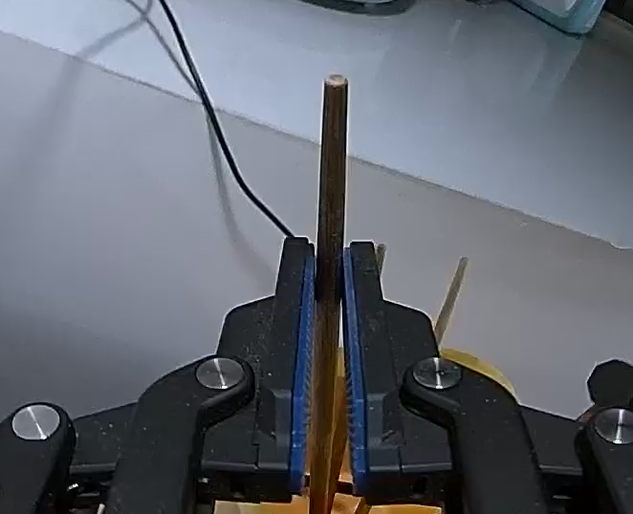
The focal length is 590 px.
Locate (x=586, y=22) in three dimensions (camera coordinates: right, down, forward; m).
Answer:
(0.406, -0.329, 0.755)

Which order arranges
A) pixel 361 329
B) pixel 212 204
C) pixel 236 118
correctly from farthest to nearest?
pixel 212 204, pixel 236 118, pixel 361 329

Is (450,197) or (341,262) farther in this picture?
(450,197)

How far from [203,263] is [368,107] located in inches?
5.81

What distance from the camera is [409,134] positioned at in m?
0.358

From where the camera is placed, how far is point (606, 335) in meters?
0.408

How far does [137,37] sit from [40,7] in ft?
0.219

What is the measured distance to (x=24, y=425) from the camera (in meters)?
0.072

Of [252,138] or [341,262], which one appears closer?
[341,262]

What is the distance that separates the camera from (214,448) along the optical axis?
0.077m

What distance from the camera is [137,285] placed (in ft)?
1.317

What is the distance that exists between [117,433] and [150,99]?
0.844 feet

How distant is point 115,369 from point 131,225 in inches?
6.66

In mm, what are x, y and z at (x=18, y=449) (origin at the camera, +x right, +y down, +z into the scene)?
(-38, 28, 68)

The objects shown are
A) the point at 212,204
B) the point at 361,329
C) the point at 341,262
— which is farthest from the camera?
the point at 212,204

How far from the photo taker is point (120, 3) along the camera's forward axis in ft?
1.148

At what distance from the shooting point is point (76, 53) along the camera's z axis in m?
0.290

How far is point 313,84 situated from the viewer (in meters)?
0.361

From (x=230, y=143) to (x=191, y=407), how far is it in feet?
0.827

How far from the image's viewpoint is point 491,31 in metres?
0.633

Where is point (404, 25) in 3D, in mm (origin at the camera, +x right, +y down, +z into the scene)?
(85, -217, 521)

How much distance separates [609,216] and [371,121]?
183 millimetres

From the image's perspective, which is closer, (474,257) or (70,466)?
(70,466)
